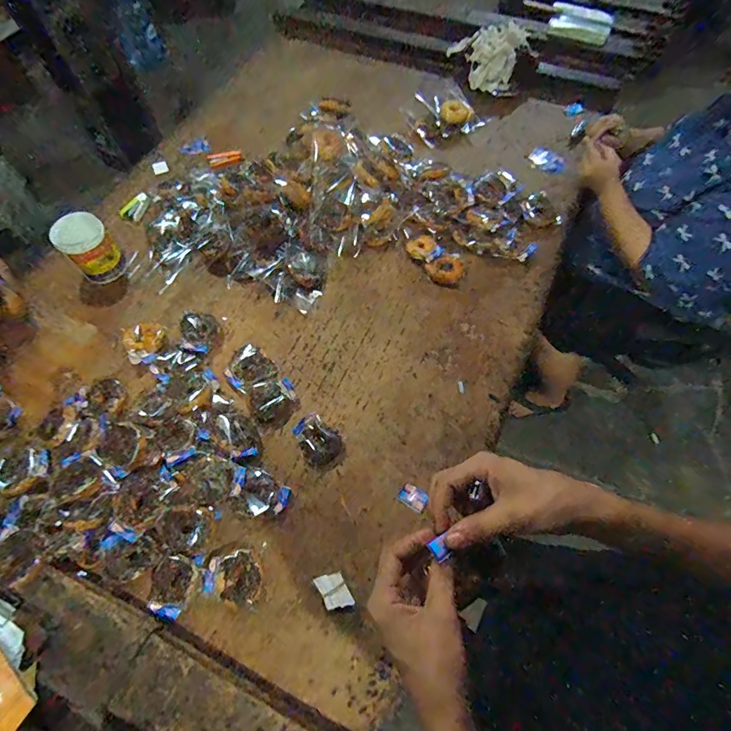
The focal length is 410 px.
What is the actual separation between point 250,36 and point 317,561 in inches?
63.44

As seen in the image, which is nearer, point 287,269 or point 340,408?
point 340,408

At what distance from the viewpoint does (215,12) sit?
134.6cm

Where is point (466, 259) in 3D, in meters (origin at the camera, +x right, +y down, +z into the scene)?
(0.251, -0.264, 1.028)

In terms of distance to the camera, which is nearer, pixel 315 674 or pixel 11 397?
pixel 315 674

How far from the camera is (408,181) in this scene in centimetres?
107.8

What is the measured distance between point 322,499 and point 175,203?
0.837m

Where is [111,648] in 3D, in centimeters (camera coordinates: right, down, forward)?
(-40.3, 44.8, 65.6)

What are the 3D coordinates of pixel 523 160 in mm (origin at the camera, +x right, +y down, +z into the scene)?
(458, -592, 1196)

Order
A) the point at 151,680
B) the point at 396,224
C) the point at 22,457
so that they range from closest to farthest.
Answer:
1. the point at 151,680
2. the point at 22,457
3. the point at 396,224

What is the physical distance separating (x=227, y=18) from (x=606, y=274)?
1426 mm

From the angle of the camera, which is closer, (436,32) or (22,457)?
(22,457)

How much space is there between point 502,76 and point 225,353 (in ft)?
3.841

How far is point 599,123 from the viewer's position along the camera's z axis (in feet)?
3.183

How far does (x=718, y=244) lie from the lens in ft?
2.875

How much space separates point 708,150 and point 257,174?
1.097 meters

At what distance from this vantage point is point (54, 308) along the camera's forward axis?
982mm

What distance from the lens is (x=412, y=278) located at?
1.008 metres

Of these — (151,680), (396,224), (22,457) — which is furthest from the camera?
(396,224)

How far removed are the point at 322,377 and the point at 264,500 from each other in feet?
0.916

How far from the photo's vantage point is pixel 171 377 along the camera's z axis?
87.2cm

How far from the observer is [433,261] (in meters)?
1.008

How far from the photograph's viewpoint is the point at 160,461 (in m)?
0.781
